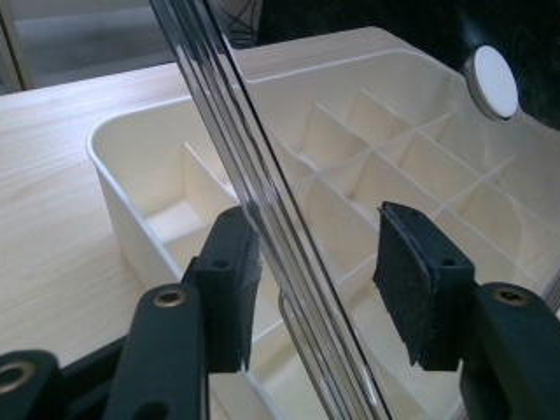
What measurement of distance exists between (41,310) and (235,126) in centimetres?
18.0

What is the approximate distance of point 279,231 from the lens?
0.273 feet

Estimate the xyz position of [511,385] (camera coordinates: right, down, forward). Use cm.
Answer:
(3.3, 2.5, 5.4)

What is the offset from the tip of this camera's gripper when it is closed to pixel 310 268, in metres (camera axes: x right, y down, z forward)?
(-0.004, 0.005, -0.031)

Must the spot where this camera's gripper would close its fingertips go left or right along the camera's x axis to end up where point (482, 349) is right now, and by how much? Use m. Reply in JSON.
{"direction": "right", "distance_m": 0.026}

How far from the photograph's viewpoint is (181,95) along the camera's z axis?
0.355 metres

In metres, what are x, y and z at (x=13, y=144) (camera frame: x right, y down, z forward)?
(-0.191, -0.047, 0.270)

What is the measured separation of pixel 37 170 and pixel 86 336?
0.429ft

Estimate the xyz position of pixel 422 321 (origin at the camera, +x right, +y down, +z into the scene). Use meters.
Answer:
(0.029, 0.023, 0.077)

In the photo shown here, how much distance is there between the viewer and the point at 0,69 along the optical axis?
1.255 meters

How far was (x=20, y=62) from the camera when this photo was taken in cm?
124.0

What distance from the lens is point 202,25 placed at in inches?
2.93

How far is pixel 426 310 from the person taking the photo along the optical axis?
0.075 meters

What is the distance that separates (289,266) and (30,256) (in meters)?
0.197

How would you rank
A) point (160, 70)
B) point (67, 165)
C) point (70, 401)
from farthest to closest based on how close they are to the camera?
point (160, 70) → point (67, 165) → point (70, 401)

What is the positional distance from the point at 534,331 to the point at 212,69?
74 millimetres

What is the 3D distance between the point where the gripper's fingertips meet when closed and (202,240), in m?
0.101

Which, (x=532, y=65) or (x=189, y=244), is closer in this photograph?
(x=189, y=244)

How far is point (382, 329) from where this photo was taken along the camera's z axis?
0.755 ft

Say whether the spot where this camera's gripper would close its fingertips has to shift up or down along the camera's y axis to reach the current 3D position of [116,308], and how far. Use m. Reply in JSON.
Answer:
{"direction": "down", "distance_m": 0.046}

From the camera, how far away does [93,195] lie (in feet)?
0.835

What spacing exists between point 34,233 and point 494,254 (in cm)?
28.0

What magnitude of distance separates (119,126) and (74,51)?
1662 mm

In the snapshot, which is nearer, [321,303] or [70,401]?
[70,401]

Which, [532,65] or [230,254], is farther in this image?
[532,65]

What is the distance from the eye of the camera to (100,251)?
228 millimetres

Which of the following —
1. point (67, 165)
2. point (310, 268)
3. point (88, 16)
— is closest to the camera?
point (310, 268)
